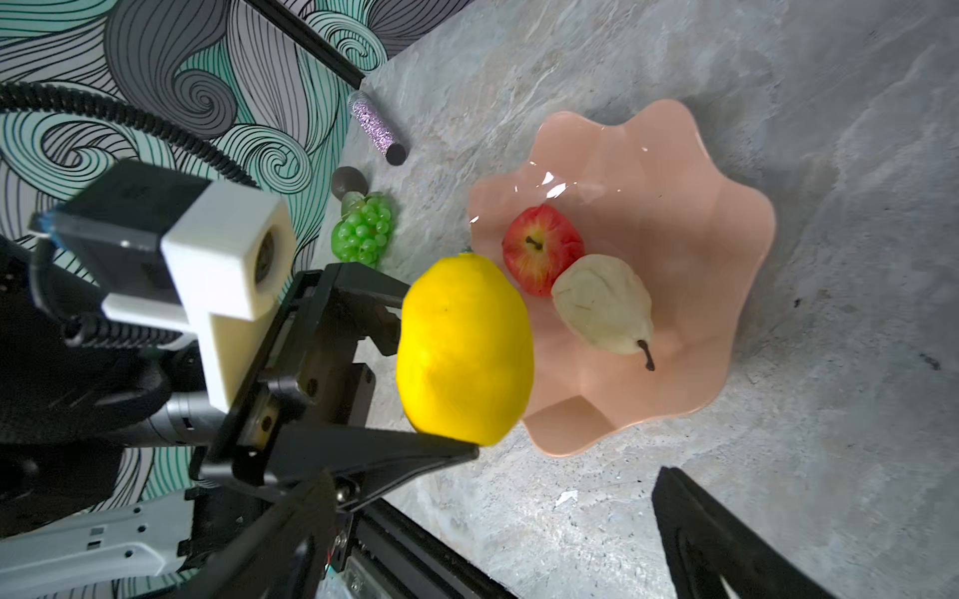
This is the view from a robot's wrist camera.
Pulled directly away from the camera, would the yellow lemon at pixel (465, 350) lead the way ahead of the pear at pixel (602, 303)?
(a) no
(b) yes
(a) no
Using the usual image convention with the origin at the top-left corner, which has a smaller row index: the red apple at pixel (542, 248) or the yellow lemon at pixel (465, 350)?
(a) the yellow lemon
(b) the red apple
(b) the red apple
